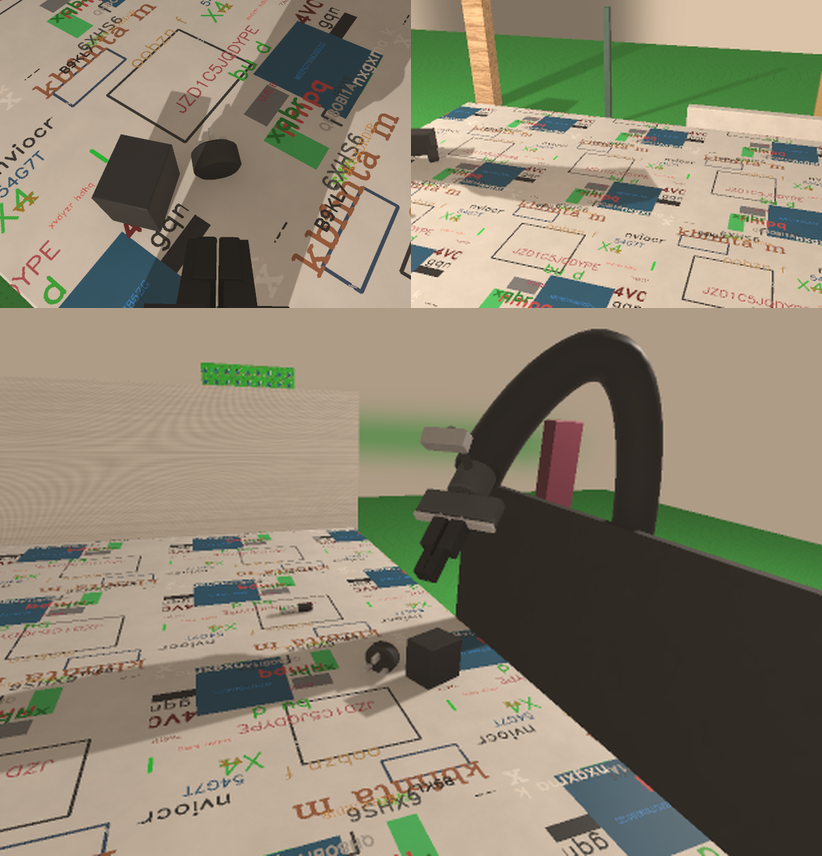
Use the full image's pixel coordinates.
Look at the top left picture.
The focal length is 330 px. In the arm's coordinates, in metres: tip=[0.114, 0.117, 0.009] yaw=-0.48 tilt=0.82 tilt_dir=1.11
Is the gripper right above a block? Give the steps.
Block: pixel (138, 182)
Spot straight below the gripper: (220, 285)
Offset right in the image ≈ -0.060 m
Offset up in the image ≈ 0.060 m
Image right, in the arm's axes = (cos(yaw), sin(yaw)) = (cos(-0.48), sin(-0.48)) = (0.887, -0.462)
Image up, in the arm's axes = (-sin(yaw), cos(yaw)) = (0.462, 0.887)
Move = offset right × image right + offset up × image up = -0.060 × (0.887, -0.462) + 0.060 × (0.462, 0.887) = (-0.025, 0.081) m
New position = tip + move = (0.114, 0.117) + (-0.025, 0.081) = (0.089, 0.198) m
Length of the move = √((-0.025)² + 0.081²) = 0.085 m
Lined up (within 0.02 m)? 0.085 ≥ 0.02, so no
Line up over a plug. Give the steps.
Plug: pixel (215, 157)
Spot straight below the gripper: (220, 285)
Offset right in the image ≈ -0.005 m
Offset up in the image ≈ 0.090 m
Image right, in the arm's axes = (cos(yaw), sin(yaw)) = (cos(-0.48), sin(-0.48)) = (0.887, -0.462)
Image up, in the arm's axes = (-sin(yaw), cos(yaw)) = (0.462, 0.887)
Move = offset right × image right + offset up × image up = -0.005 × (0.887, -0.462) + 0.090 × (0.462, 0.887) = (0.037, 0.082) m
New position = tip + move = (0.114, 0.117) + (0.037, 0.082) = (0.151, 0.199) m
Length of the move = √(0.037² + 0.082²) = 0.090 m
Lined up before the move (within 0.02 m)? 0.090 ≥ 0.02, so no
